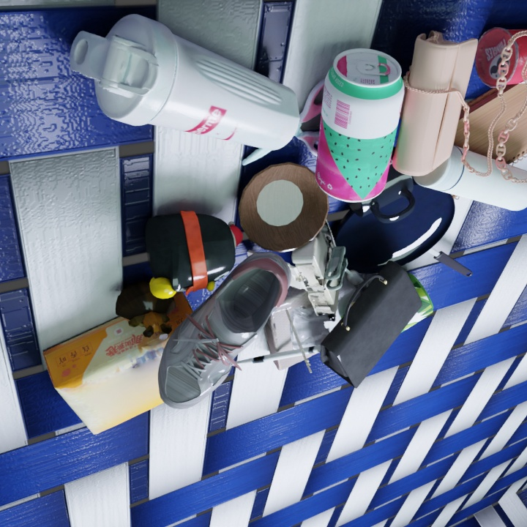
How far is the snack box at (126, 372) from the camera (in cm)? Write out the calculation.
Edges: (49, 377), (192, 312)
Physical size ≈ 21.4 cm
Size in the image = √((192 − 49)² + (377 − 312)²) = 157 px
Focal length ≈ 670 px
Distance = focal length × physical size ÷ size in the image = 670 × 21.4 ÷ 157 = 91.3 cm
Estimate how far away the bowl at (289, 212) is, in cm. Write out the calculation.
Edges: (238, 207), (328, 207)
Physical size ≈ 11.4 cm
Size in the image = 328 − 238 = 90 px
Distance = focal length × physical size ÷ size in the image = 670 × 11.4 ÷ 90 = 84.9 cm
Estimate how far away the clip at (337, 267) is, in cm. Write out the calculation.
Edges: (341, 246), (330, 289)
Physical size ≈ 6.1 cm
Size in the image = √((341 − 330)² + (289 − 246)²) = 44 px
Distance = focal length × physical size ÷ size in the image = 670 × 6.1 ÷ 44 = 92.9 cm
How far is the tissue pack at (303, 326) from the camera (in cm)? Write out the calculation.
Edges: (274, 362), (328, 317)
Physical size ≈ 11.2 cm
Size in the image = √((328 − 274)² + (362 − 317)²) = 70 px
Distance = focal length × physical size ÷ size in the image = 670 × 11.2 ÷ 70 = 107.2 cm
